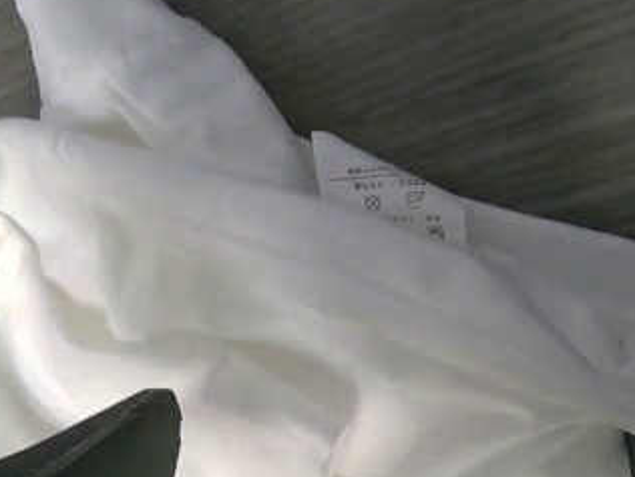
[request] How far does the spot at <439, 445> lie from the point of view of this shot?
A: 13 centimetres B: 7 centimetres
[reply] A
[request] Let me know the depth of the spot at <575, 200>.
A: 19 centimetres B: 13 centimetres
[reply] B
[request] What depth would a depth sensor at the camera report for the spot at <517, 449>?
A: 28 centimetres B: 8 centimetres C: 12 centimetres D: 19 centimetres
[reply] C
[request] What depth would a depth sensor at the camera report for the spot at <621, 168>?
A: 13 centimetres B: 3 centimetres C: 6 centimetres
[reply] A
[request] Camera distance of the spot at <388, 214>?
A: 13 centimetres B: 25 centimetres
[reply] A
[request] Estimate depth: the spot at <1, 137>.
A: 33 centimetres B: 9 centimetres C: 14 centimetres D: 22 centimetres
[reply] C
